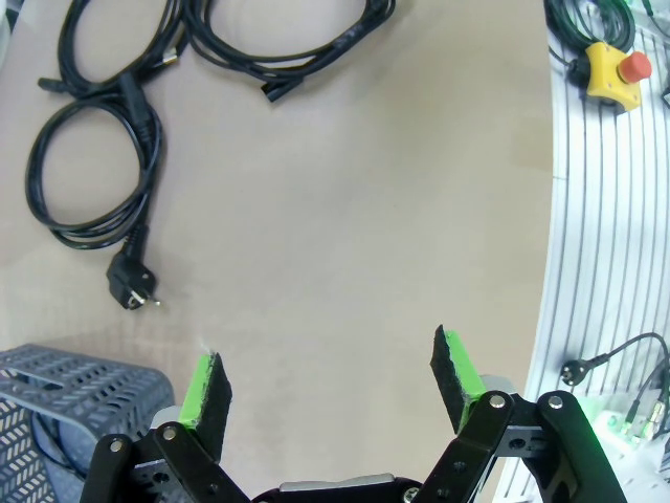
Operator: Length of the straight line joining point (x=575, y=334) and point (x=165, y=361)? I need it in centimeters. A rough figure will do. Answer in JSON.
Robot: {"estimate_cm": 49}
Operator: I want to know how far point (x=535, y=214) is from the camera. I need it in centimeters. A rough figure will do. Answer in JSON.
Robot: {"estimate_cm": 28}
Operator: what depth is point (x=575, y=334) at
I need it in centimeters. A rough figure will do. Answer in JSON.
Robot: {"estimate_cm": 44}
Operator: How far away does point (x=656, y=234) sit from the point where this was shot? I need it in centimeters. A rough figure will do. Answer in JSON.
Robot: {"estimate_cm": 42}
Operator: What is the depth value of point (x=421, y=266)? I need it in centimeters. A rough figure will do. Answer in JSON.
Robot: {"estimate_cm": 29}
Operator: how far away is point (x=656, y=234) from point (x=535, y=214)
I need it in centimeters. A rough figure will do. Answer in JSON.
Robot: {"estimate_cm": 34}
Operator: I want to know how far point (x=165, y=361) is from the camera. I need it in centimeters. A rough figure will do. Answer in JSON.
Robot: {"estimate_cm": 30}
